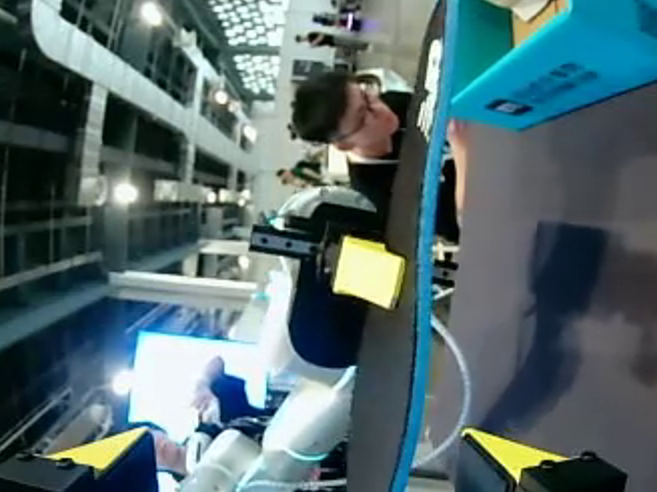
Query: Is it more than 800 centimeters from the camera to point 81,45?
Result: Nope.
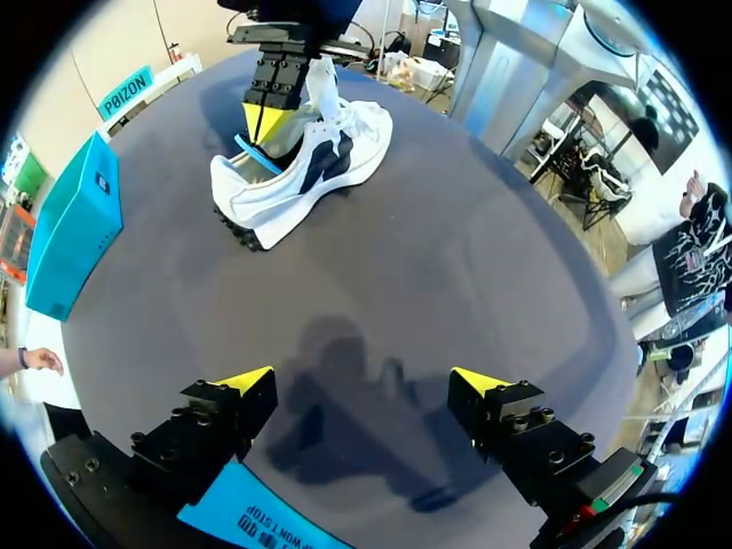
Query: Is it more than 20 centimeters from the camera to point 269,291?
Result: Yep.
